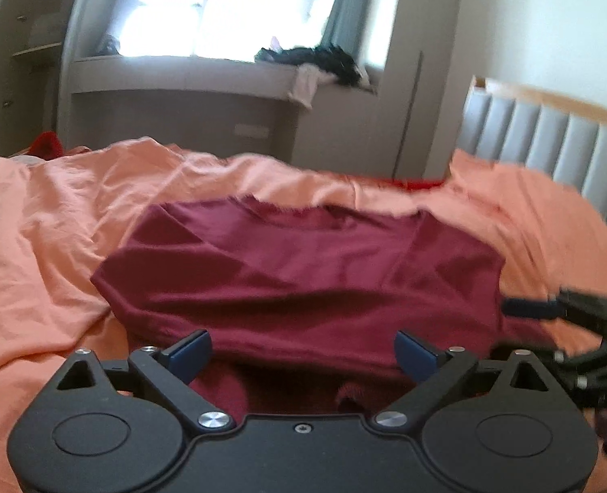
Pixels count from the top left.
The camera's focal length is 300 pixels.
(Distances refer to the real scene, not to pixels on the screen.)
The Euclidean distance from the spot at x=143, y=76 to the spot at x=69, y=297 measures 1601 millimeters.
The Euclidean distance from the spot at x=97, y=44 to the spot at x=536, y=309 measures 2289 millimeters.
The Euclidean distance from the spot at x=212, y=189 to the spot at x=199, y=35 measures 2134 millimeters.
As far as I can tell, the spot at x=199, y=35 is 1816 millimeters from the camera.
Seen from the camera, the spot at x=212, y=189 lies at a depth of 478 millimeters.
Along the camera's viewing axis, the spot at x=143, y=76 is 1306 millimeters out.
